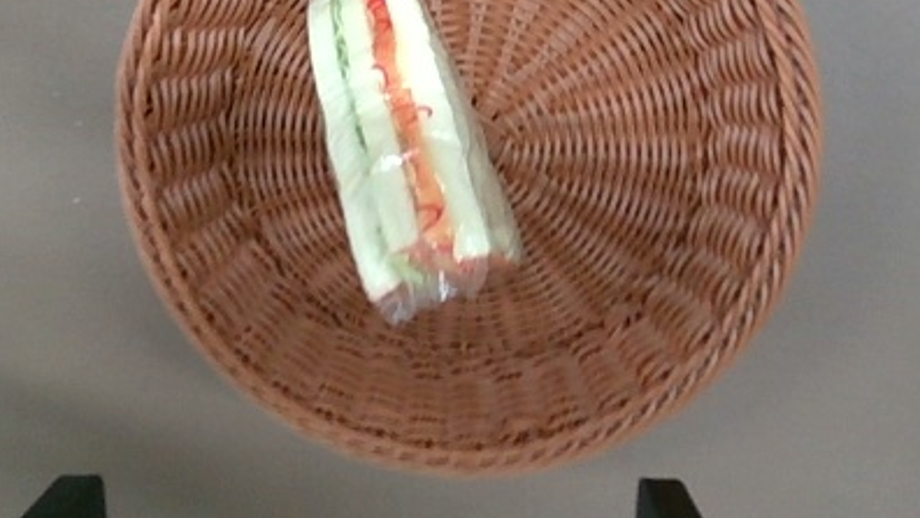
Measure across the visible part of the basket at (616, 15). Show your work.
True span ≈ 28.8 cm
Edges: (117, 126), (818, 126)
Apparent span = 818 - 117 = 701 px
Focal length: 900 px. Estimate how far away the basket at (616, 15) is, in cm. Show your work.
Distance from the camera = focal length × true span / apparent span = 900 × 28.8 / 701 = 37.0 cm
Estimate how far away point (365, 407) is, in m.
0.416
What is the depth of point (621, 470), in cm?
46.5
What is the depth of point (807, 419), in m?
0.453
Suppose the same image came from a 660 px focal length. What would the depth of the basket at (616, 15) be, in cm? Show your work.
Distance from the camera = focal length × true span / apparent span = 660 × 28.8 / 701 = 27.1 cm
